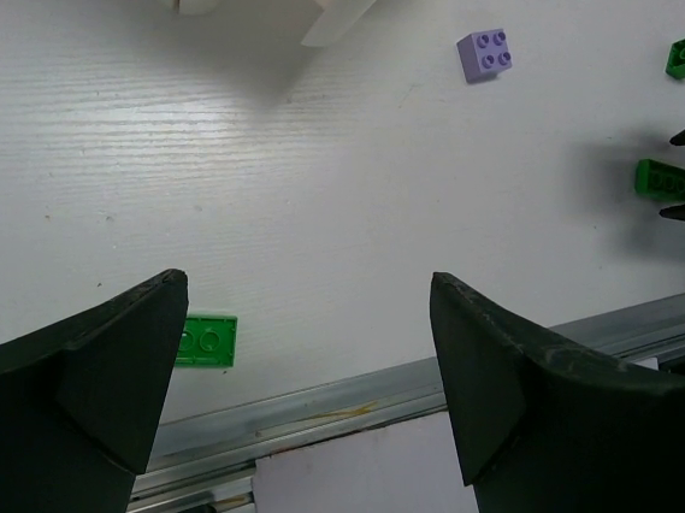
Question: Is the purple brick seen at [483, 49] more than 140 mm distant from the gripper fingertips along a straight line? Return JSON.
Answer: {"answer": true}

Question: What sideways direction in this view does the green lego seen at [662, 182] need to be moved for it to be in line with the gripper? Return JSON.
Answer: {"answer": "left"}

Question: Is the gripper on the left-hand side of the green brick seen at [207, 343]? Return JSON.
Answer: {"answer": false}

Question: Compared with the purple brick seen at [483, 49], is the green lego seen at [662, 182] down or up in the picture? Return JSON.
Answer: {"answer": "down"}

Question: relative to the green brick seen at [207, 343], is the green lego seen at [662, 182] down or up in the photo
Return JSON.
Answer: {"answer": "up"}

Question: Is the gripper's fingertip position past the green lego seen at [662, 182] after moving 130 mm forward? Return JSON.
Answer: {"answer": false}

